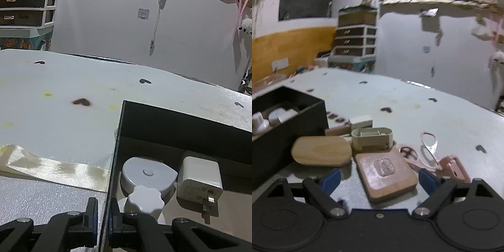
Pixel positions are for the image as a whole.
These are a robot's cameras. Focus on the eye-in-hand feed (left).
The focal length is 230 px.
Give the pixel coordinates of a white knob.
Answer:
[143,198]

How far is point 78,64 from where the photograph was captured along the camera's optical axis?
550mm

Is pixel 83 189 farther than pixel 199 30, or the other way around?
pixel 199 30

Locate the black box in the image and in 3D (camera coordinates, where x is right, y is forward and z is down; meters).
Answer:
(211, 129), at (0.097, 0.248, 0.002)

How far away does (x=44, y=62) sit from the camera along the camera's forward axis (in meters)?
0.53

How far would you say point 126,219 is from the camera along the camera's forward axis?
0.10 m

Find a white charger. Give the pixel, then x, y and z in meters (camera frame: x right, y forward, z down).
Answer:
(199, 180), at (0.075, 0.216, 0.053)

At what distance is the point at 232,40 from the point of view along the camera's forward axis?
1.17 metres

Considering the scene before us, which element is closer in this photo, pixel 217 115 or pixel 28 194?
pixel 28 194

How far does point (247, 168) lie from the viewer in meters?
0.27

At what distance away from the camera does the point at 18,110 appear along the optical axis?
12.52 inches

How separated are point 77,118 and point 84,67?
252mm

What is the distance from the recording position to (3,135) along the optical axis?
0.854ft

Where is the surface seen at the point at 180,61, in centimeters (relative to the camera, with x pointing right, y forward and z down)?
(31.8, 125.8, -37.4)

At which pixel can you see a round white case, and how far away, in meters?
[146, 174], 0.225 meters

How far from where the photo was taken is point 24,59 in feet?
1.73

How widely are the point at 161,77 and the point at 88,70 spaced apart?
19.2 centimetres

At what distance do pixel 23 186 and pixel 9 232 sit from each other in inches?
5.42

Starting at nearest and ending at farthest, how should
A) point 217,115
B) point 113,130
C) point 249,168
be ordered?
1. point 249,168
2. point 113,130
3. point 217,115

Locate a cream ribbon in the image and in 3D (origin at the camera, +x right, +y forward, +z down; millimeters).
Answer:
[51, 168], at (-78, 228, 44)

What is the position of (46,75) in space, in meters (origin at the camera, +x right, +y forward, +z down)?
(-0.165, 0.457, -0.110)

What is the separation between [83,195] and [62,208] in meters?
0.03
